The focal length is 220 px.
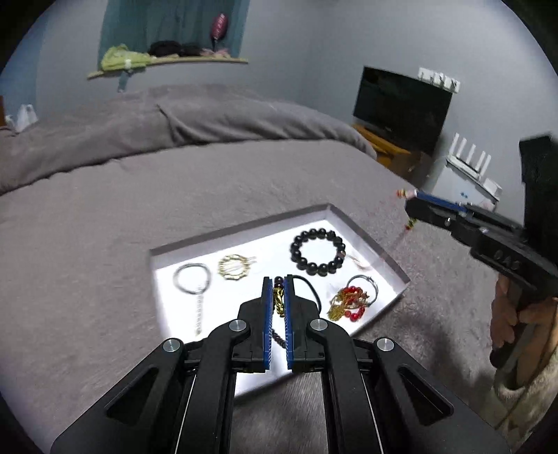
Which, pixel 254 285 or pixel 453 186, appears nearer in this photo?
pixel 254 285

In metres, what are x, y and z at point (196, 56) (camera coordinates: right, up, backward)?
(-0.838, 1.779, -1.532)

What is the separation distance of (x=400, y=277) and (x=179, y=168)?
1.639 feet

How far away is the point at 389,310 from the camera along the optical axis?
0.244 m

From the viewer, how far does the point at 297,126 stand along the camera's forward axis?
0.684m

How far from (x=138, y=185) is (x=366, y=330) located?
49.1 cm

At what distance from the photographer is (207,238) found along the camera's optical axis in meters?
0.269

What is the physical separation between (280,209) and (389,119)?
51.54 inches

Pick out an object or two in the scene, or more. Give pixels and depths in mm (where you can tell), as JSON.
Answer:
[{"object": "gold-and-dark bead strand", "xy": [278, 300]}, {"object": "white tray", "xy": [369, 241], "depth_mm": 304}]

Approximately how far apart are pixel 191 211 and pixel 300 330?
320 millimetres

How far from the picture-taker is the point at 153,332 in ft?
0.610

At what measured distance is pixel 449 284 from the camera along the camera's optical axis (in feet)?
0.940

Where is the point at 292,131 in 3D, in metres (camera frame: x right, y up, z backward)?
(0.045, 0.342, -0.684)

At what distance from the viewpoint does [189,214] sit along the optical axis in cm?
33.9

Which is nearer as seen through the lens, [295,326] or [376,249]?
[295,326]

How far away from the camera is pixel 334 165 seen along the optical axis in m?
0.580

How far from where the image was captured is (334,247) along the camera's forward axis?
322mm

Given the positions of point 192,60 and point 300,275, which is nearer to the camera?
point 300,275
